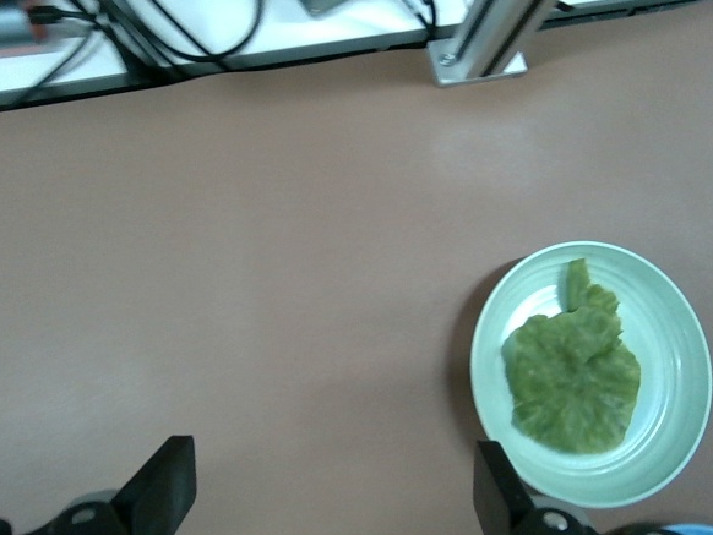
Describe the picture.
A pale green plate with a lettuce-like leaf sits on a brownish table, with black gripper fingers at the bottom and a metal frame and cables at the top.
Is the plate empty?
No, there is a green leaf on it.
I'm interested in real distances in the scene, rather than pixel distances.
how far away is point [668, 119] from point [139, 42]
roughly 458 mm
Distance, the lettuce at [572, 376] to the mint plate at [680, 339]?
roughly 99 mm
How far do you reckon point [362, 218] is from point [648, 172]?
roughly 263 mm
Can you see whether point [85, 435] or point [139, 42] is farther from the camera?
point [139, 42]
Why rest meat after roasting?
Resting helps the meat keep more of its juices when it is cut.
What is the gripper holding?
Nothing, it looks empty.
